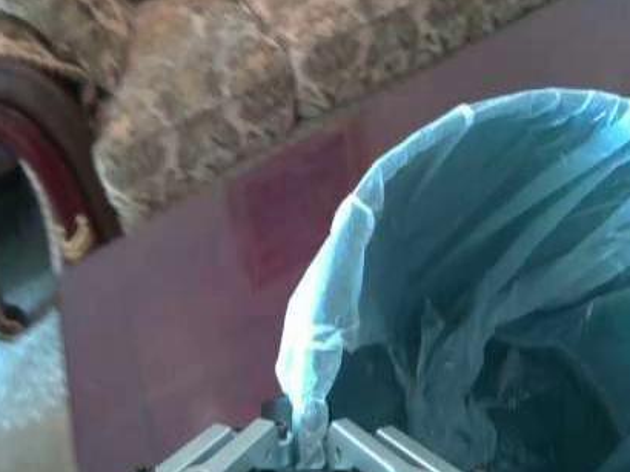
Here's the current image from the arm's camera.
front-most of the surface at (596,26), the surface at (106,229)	The surface at (596,26).
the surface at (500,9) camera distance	4.9 ft.
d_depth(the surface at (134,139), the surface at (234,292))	1.5 ft.
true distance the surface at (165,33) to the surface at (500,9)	3.2 ft.
